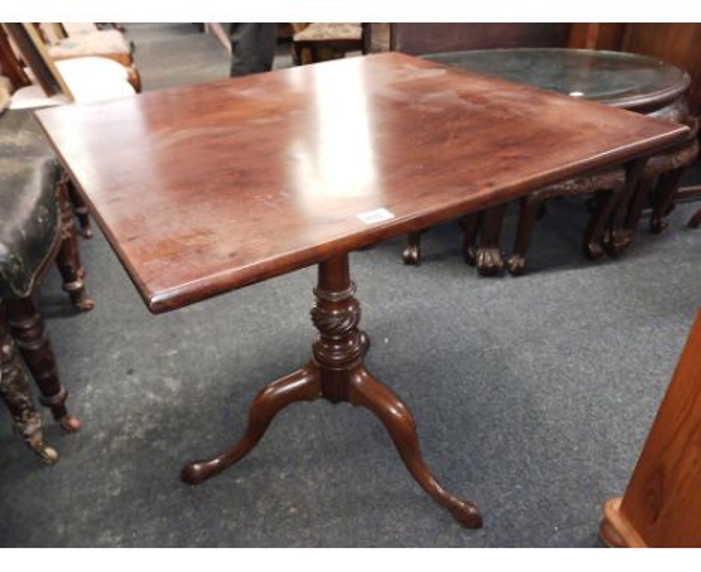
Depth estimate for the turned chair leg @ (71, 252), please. 161.1 cm
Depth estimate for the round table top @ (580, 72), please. 166.6 cm
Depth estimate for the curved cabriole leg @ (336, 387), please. 128.3 cm
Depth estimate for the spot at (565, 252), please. 187.1 cm
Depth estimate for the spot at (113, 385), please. 150.2 cm
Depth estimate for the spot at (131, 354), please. 157.8 cm
